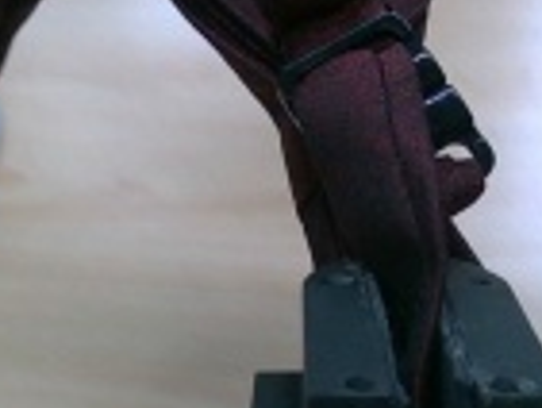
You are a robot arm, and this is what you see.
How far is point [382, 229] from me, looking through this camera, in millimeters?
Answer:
100 millimeters
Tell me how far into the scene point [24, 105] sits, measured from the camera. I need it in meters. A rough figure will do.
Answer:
0.28 meters
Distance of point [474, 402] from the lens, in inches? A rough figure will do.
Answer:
3 inches
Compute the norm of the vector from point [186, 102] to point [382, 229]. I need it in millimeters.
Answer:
179 millimeters
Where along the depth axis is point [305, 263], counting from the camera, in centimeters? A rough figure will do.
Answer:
21 centimeters
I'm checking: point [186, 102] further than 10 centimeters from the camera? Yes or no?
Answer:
yes
